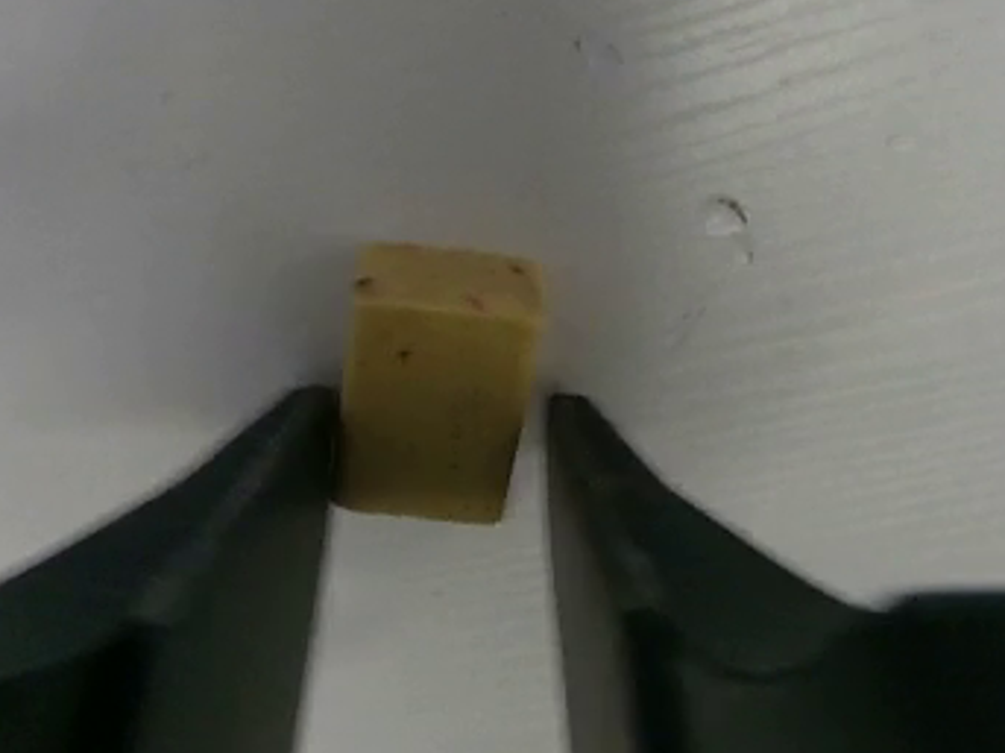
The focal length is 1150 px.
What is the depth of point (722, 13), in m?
0.121
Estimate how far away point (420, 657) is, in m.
0.176
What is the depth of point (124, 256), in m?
0.138
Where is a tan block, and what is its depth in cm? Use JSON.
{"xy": [440, 367], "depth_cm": 13.0}
